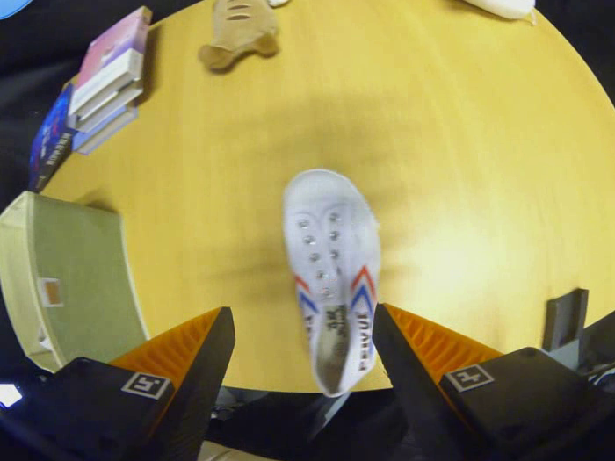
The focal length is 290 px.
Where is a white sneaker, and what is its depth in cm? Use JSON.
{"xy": [332, 241], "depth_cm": 24.7}
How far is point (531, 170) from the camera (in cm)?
23.6
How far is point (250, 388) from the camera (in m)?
0.291
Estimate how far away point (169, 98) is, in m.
0.417
